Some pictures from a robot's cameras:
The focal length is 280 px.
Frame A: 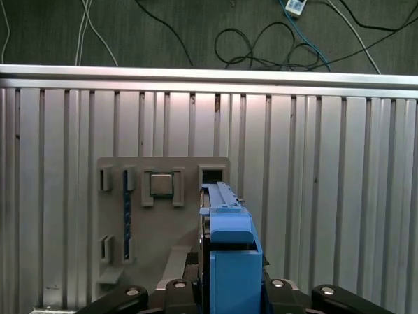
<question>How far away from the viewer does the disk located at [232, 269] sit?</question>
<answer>Roughly 111 mm.</answer>
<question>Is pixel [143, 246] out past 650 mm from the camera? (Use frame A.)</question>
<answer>No.</answer>
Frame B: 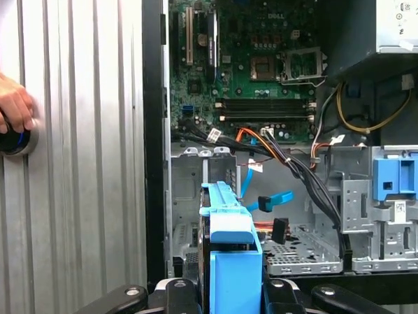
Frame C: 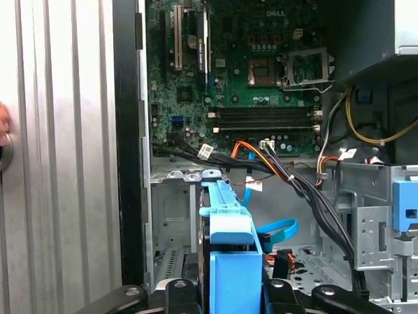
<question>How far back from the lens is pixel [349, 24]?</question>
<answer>I'd say 336 mm.</answer>
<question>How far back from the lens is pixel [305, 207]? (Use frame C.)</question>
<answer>Depth: 423 mm.</answer>
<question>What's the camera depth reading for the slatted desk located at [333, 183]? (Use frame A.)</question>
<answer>It's roughly 444 mm from the lens.</answer>
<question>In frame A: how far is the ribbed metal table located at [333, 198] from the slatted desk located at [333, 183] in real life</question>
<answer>~24 mm</answer>
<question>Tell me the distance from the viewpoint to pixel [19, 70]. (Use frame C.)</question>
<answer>The camera is 401 mm from pixel [19, 70].</answer>
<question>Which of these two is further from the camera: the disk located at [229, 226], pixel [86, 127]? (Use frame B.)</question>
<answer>It's pixel [86, 127].</answer>
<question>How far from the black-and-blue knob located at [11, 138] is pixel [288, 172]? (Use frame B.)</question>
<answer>It comes to 437 mm.</answer>
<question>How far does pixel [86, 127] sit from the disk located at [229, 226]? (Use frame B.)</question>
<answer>My estimate is 407 mm.</answer>
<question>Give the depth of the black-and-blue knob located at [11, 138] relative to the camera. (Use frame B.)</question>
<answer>About 406 mm from the camera.</answer>
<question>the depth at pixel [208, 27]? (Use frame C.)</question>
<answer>The camera is 322 mm from pixel [208, 27].</answer>
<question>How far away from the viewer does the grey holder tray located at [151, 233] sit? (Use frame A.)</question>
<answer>Around 435 mm.</answer>
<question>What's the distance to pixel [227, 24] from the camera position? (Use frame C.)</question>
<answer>Close to 393 mm.</answer>
